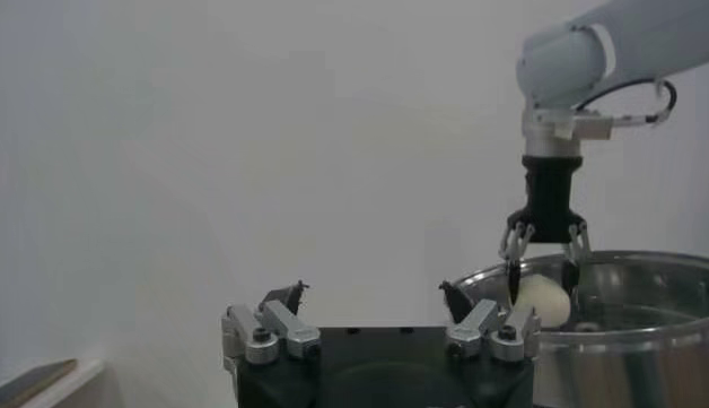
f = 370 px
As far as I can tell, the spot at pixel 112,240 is 66.2 centimetres from the camera.
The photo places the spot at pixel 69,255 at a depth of 65.9 centimetres.
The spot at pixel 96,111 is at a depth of 63.3 centimetres.
